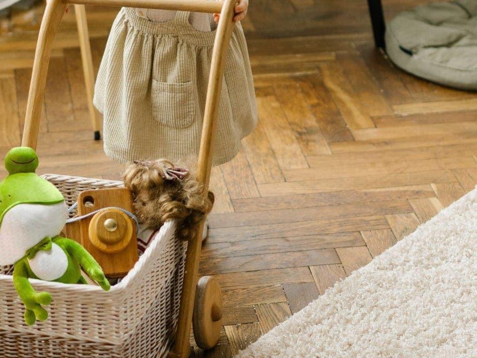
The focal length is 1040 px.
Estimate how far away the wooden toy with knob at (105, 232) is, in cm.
145.8
